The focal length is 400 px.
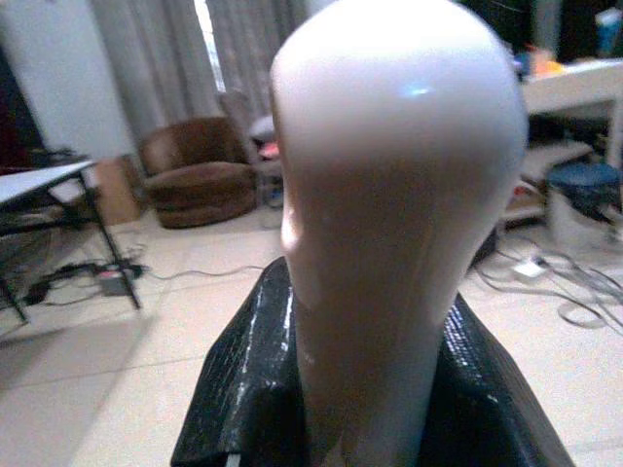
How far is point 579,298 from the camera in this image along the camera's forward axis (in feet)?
3.841

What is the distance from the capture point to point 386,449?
0.059 metres

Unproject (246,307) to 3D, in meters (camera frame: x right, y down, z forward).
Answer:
(-0.011, 0.013, 0.068)

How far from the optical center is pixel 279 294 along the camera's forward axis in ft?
0.217

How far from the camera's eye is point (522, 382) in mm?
60

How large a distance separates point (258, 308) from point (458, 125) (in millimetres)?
40

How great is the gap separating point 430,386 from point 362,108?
4.1cm

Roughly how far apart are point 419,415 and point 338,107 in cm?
4.6

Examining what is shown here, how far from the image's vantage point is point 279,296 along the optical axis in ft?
0.215

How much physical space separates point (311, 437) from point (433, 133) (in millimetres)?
48

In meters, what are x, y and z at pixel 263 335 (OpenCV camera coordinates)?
(-0.008, 0.016, 0.060)

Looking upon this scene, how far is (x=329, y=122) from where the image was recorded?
0.050 meters

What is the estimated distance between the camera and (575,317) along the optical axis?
110.8 cm

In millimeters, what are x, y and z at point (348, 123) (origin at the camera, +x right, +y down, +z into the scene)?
(4, -14, 49)

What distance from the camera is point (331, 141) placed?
50mm

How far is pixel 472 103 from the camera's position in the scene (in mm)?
50
